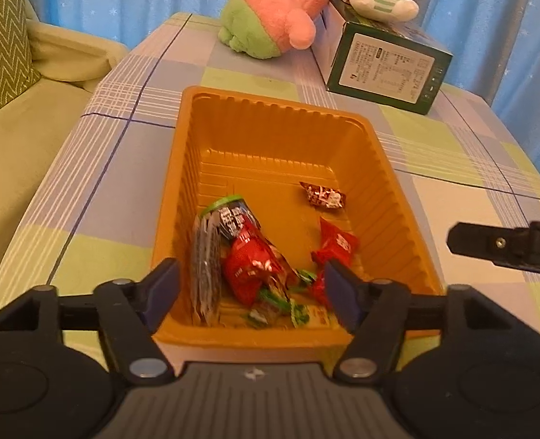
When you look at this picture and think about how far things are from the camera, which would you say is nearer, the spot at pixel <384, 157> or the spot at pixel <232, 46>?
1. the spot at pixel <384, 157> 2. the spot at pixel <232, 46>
1. the spot at pixel <384, 157>
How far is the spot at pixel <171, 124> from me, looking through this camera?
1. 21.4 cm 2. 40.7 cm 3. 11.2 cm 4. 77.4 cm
2. 40.7 cm
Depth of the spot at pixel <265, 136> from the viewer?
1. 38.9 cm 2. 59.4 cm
1. 38.9 cm
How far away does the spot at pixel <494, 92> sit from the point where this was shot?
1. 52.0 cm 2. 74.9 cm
2. 74.9 cm
